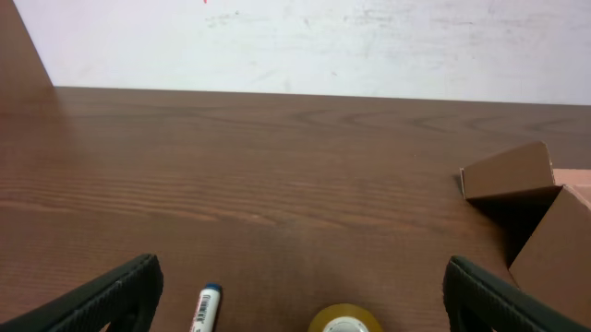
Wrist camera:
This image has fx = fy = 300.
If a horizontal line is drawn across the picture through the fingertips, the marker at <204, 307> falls below it.
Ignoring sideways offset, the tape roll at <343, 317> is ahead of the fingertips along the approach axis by 7.4 cm.
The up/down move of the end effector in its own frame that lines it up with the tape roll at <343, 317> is 11.9 cm down.
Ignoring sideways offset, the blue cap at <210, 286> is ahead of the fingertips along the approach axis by 10.2 cm.
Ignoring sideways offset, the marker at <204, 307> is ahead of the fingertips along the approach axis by 8.3 cm.
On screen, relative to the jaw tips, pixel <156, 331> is lower.
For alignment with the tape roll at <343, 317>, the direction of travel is right.
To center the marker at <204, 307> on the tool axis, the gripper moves 6.9 cm to the left and 12.1 cm down.
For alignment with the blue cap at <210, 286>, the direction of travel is left.
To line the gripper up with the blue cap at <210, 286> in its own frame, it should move 7.0 cm to the left and 12.0 cm down.
